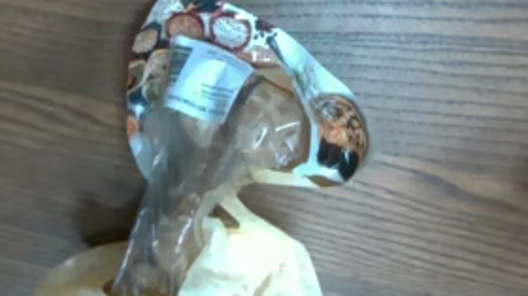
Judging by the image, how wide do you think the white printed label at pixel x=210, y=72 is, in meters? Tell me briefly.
The real width of the white printed label at pixel x=210, y=72 is roughly 0.033m.
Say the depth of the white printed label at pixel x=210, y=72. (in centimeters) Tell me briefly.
The white printed label at pixel x=210, y=72 lies at roughly 29.0cm from the camera.
